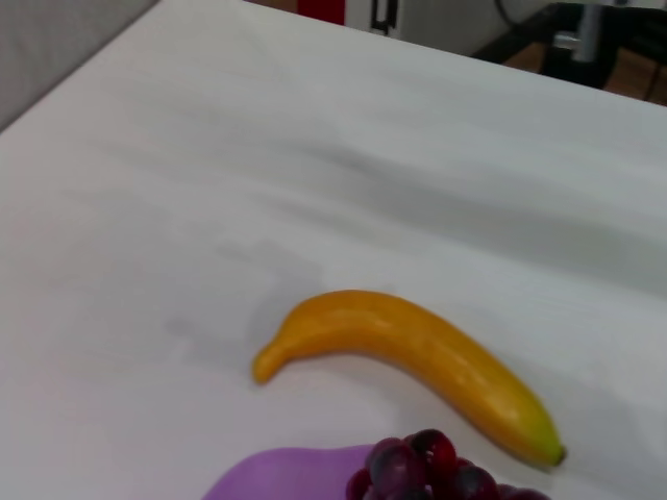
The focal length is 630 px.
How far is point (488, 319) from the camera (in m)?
0.432
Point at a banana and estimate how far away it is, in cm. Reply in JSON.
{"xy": [417, 355], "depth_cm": 38.3}
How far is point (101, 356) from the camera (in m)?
0.408
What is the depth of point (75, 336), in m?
0.417
